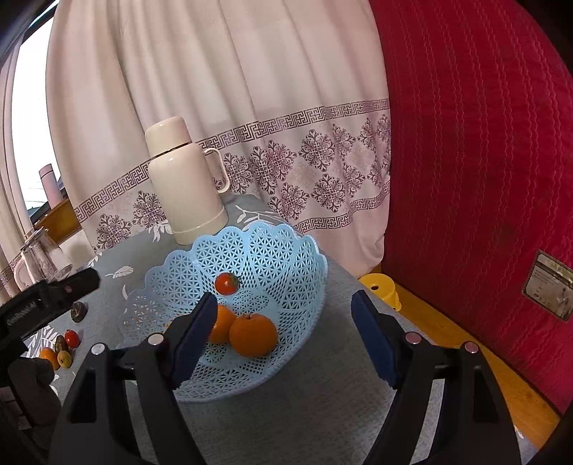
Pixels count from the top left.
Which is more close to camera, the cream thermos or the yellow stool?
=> Of the yellow stool and the cream thermos, the one nearer the lens is the cream thermos.
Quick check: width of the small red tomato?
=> The width of the small red tomato is 30 mm.
